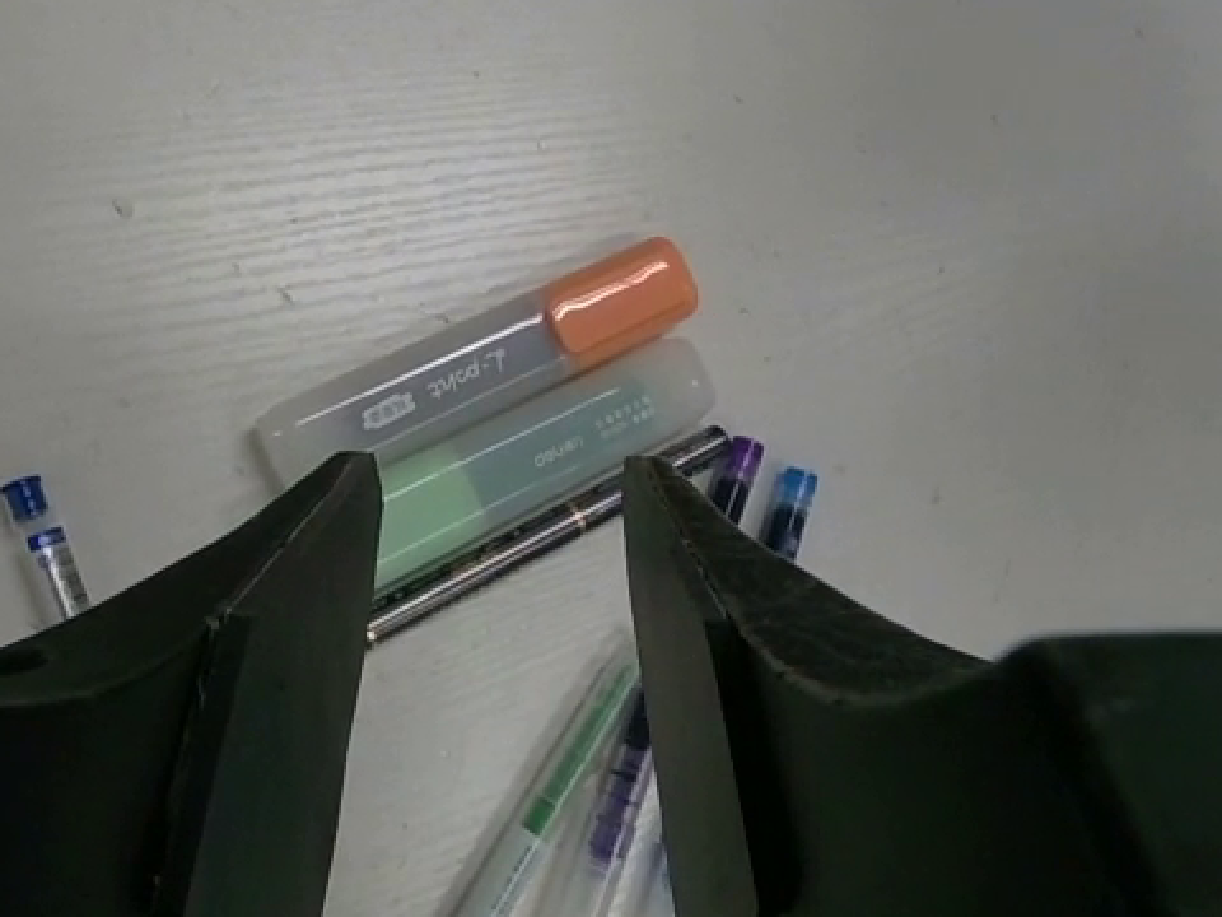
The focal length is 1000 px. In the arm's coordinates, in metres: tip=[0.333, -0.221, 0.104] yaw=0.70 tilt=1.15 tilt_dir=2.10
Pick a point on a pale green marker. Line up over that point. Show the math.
Pale green marker: at (459, 492)
Going straight down, the gripper lands at: (374, 521)
Offset right in the picture ~ 0.018 m
Offset up in the picture ~ 0.006 m
Picture right, in the arm's axes = (cos(yaw), sin(yaw)) = (cos(0.70), sin(0.70)) = (0.765, 0.644)
Picture up, in the arm's axes = (-sin(yaw), cos(yaw)) = (-0.644, 0.765)
Move = offset right * picture right + offset up * picture up = 0.018 * (0.765, 0.644) + 0.006 * (-0.644, 0.765) = (0.010, 0.016) m
Goal = tip + move = (0.333, -0.221) + (0.010, 0.016) = (0.343, -0.205) m
Distance to move = sqrt(0.010**2 + 0.016**2) = 0.019 m
Lined up before moving (within 0.02 m)? 0.019 < 0.02, so yes
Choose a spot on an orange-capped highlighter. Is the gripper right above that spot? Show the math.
Orange-capped highlighter: at (561, 329)
Going straight down, the gripper lands at: (374, 521)
Offset right in the picture ~ 0.041 m
Offset up in the picture ~ 0.046 m
Picture right, in the arm's axes = (cos(yaw), sin(yaw)) = (cos(0.70), sin(0.70)) = (0.765, 0.644)
Picture up, in the arm's axes = (-sin(yaw), cos(yaw)) = (-0.644, 0.765)
Move = offset right * picture right + offset up * picture up = 0.041 * (0.765, 0.644) + 0.046 * (-0.644, 0.765) = (0.002, 0.062) m
Goal = tip + move = (0.333, -0.221) + (0.002, 0.062) = (0.335, -0.159) m
Distance to move = sqrt(0.002**2 + 0.062**2) = 0.062 m
Lined up (within 0.02 m)? 0.062 >= 0.02, so no
